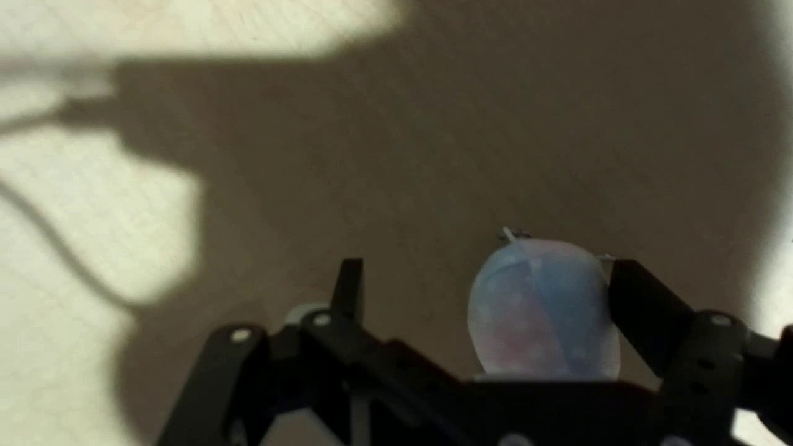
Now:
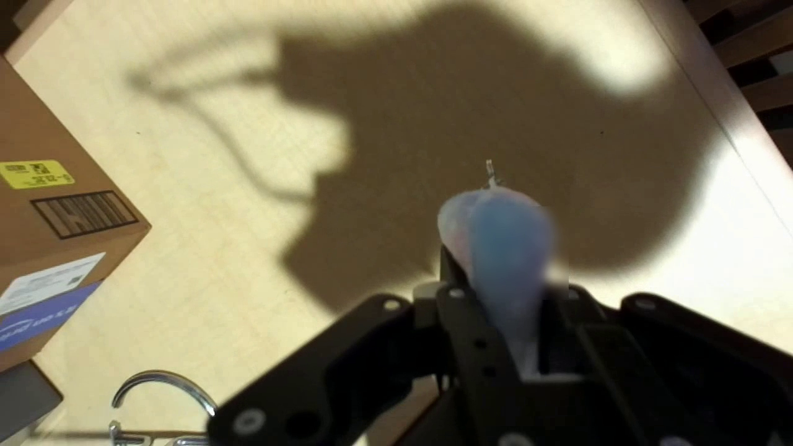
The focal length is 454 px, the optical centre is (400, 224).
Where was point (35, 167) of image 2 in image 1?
out of view
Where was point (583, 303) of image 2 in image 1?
on the gripper
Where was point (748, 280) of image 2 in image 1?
out of view
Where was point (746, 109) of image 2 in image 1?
out of view
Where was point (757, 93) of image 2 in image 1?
out of view
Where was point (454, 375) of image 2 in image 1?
on the gripper
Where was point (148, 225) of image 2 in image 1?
out of view
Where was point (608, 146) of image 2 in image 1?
out of view
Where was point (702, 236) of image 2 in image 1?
out of view
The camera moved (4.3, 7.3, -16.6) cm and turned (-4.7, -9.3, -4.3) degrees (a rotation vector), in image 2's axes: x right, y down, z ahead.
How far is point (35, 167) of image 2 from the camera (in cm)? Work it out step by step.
Match in image 1: out of view, so can't triangulate
Depth: about 36.7 cm
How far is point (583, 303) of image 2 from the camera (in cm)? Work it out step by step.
Match in image 1: it moves with the camera, so can't triangulate
Depth: about 12.3 cm
